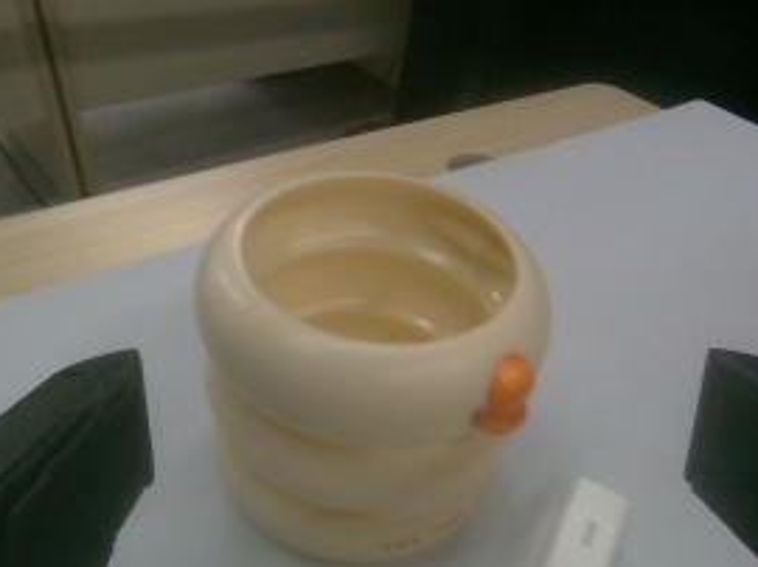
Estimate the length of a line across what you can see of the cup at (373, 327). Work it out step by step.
Actual size ~ 12.5 cm
Edges: (373, 175), (373, 559)
Size in the image = 559 - 175 = 384 px
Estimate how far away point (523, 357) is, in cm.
15.3
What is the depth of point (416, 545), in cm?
19.9
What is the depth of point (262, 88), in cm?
203.9
